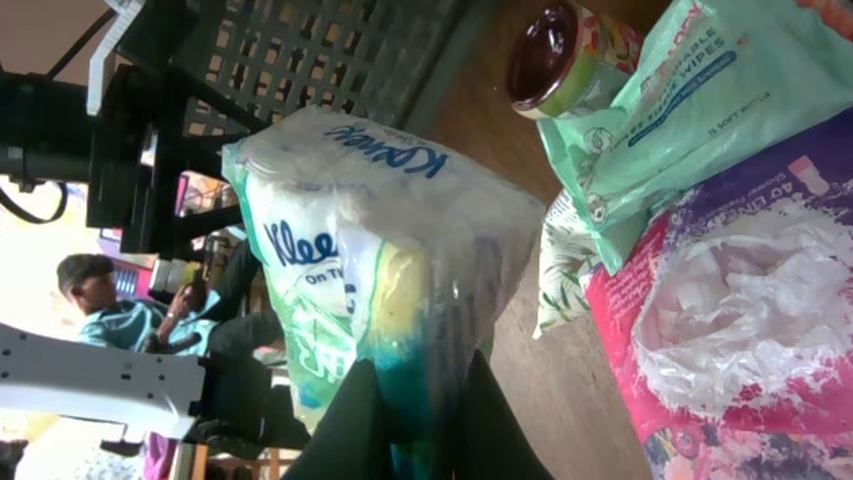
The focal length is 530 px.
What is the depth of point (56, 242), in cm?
260.9
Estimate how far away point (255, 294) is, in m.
2.000
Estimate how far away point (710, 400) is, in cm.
17.5
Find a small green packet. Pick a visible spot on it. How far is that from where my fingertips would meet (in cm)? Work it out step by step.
Where the fingertips would meet: pixel (414, 379), depth ≈ 9.5 cm
Small green packet: pixel (752, 72), depth ≈ 17.6 cm
Forward = object depth - fingertip depth = 17.6 - 9.5 = 8.1 cm
Right of the fingertips ≈ 11.3 cm
Down from the fingertips ≈ -7.3 cm
Distance = sqrt(forward^2 + right^2 + down^2) = sqrt(8.1^2 + 11.3^2 + (-7.3)^2) = 15.7 cm
